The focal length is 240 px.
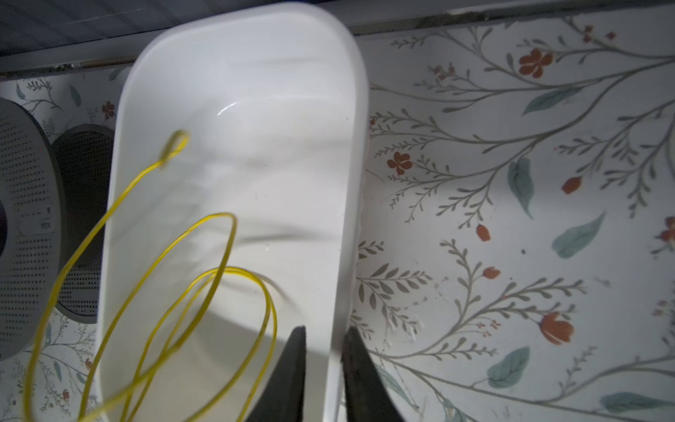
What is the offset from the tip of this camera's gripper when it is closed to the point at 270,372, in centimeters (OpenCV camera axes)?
(-4.2, 7.2, 9.1)

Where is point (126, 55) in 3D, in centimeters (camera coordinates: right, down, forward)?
(-21.3, -15.1, 25.4)

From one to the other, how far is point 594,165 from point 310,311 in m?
0.195

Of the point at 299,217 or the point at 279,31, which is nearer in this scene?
the point at 279,31

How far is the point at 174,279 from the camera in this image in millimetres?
192

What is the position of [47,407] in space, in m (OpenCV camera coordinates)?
(-0.322, 0.221, 0.274)

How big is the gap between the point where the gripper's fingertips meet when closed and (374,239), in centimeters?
8.6

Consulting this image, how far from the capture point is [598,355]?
0.431 ft

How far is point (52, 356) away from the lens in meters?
0.272

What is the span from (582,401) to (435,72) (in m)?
0.200

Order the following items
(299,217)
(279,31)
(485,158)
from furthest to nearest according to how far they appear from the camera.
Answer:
(299,217) → (485,158) → (279,31)

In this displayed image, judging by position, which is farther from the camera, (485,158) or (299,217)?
(299,217)

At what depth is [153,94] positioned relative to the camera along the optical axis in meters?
0.158

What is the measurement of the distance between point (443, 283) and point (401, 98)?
12.0 cm

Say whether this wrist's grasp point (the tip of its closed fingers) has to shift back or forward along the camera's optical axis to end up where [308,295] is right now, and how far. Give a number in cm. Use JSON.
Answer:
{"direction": "forward", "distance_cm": 8.6}

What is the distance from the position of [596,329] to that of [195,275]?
27.1cm

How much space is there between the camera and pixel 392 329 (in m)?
0.163

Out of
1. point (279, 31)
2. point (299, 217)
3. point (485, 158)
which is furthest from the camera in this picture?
point (299, 217)

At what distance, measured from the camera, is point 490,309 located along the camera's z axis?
14.7 cm

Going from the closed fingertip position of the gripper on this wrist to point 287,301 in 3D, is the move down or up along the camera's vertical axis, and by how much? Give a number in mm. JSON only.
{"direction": "down", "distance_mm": 20}

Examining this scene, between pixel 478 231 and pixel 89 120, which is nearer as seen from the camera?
pixel 478 231

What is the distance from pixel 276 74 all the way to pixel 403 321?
7.08 inches

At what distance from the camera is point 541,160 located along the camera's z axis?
140 mm

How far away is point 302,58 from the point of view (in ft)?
0.467

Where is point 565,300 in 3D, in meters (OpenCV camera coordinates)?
(0.138, 0.051, 0.136)

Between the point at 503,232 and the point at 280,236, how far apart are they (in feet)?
0.496

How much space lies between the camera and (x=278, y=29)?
125 millimetres
